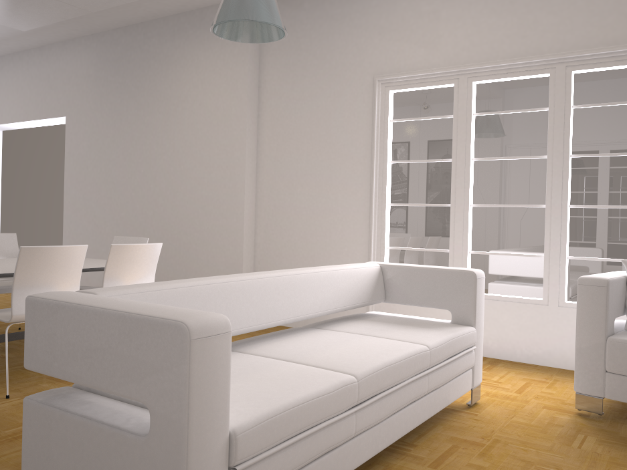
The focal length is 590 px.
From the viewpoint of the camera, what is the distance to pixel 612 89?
460 cm

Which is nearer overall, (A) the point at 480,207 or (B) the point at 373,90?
(A) the point at 480,207

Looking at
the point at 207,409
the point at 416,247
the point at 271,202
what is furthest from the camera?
the point at 271,202

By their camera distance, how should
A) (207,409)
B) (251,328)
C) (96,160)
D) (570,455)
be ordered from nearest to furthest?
(207,409) < (251,328) < (570,455) < (96,160)

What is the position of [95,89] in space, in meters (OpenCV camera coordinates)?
(-2.86, -1.90, 7.71)

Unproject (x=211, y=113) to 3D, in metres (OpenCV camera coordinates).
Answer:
(-1.14, -1.36, 6.58)

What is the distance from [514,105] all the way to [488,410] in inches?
103

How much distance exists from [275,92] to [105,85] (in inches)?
104

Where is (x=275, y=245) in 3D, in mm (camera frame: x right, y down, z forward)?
(-408, 107, 6338)

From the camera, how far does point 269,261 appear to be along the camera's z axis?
20.9ft

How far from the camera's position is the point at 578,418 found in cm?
356

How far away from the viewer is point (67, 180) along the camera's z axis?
26.4 ft

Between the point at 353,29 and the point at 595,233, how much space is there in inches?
115

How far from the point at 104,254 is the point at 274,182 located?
9.01 ft

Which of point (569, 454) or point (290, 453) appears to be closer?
point (290, 453)

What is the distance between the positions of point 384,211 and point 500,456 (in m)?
3.01

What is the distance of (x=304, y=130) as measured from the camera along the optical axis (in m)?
6.12

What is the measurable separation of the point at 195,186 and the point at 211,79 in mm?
1212

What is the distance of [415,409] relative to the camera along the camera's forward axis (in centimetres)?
293

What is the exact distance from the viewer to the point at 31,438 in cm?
202

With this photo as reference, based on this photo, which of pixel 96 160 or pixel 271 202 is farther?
pixel 96 160

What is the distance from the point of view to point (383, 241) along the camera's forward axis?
18.5ft

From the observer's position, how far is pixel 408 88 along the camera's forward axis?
216 inches
